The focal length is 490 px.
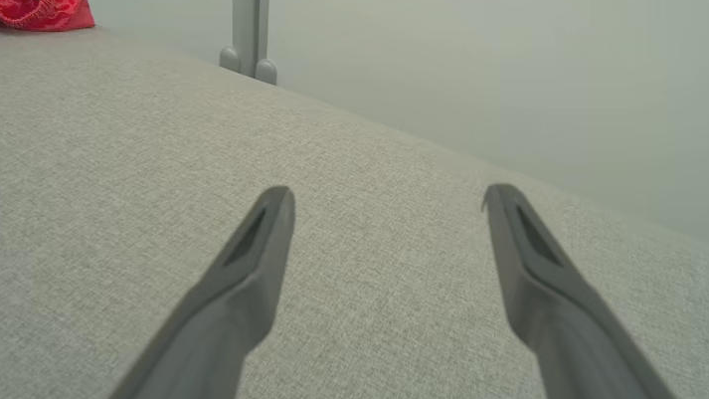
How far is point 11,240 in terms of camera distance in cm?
24.1

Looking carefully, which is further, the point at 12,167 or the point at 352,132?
the point at 352,132

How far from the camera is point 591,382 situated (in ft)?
0.211

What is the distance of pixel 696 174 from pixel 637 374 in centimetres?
61.7

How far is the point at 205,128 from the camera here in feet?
1.134

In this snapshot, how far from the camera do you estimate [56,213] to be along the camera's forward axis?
0.844 feet

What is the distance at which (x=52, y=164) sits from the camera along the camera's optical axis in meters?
0.287

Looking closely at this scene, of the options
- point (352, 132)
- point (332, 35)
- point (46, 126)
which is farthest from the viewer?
point (332, 35)

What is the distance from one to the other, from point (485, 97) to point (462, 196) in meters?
0.352

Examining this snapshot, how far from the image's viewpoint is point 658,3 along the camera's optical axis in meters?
0.496

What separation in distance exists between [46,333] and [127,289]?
0.112 feet

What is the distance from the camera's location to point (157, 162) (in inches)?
11.91

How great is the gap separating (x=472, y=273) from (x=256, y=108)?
0.217m

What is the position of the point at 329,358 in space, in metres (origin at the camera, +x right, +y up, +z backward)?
(-0.010, -0.066, -0.212)

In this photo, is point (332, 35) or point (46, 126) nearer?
point (46, 126)

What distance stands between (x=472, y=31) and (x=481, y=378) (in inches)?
19.52

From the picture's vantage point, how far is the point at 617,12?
0.518 m

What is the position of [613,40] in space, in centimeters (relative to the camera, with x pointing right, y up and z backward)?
(29.3, 17.9, -53.3)

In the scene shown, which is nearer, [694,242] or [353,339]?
[353,339]

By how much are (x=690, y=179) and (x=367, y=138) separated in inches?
16.93

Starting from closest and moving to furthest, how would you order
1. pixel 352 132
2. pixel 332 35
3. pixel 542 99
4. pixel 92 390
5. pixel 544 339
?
1. pixel 544 339
2. pixel 92 390
3. pixel 352 132
4. pixel 542 99
5. pixel 332 35

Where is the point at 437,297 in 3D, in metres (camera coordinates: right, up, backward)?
(0.041, -0.048, -0.248)

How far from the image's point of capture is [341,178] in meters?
0.322
